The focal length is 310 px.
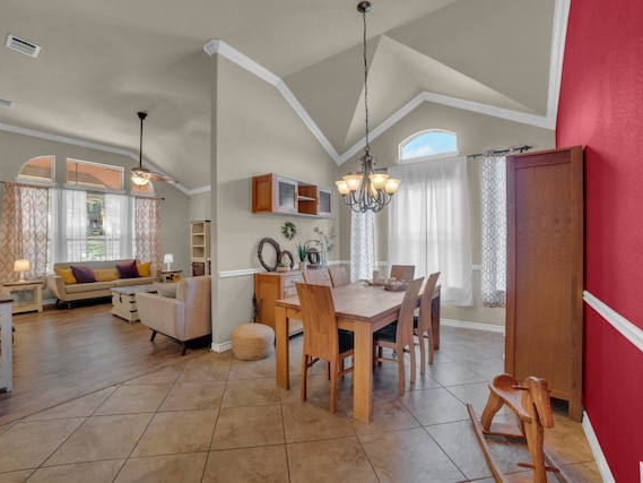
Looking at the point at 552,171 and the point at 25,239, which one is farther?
the point at 25,239

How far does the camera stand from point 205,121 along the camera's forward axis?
5.35m

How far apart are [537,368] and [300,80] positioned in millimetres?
4248

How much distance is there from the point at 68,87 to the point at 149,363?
3.97m

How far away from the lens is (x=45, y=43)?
3236mm

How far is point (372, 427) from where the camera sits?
2155 mm

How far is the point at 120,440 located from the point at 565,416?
10.2 feet

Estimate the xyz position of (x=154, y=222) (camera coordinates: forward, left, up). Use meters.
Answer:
(7.62, 4.23, 0.49)

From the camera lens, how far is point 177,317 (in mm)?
3398

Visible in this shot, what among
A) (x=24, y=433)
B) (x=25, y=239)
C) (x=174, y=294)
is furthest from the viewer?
(x=25, y=239)

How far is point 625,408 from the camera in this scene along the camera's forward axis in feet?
4.67

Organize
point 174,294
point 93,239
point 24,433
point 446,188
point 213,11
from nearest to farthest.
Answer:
point 24,433 < point 213,11 < point 174,294 < point 446,188 < point 93,239

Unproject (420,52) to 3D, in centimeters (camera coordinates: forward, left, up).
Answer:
(379, -120, 229)

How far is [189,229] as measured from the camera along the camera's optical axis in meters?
8.41

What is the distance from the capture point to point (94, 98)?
14.9 ft

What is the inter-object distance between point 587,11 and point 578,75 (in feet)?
1.39

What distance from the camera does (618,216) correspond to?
156 centimetres

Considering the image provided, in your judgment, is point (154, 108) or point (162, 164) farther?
point (162, 164)

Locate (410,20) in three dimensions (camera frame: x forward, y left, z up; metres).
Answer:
(3.38, -0.96, 2.39)

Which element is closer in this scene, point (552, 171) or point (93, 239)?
point (552, 171)

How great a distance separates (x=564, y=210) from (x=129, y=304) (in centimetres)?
558

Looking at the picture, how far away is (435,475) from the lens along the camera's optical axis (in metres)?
1.72

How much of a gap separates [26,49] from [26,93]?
141 centimetres
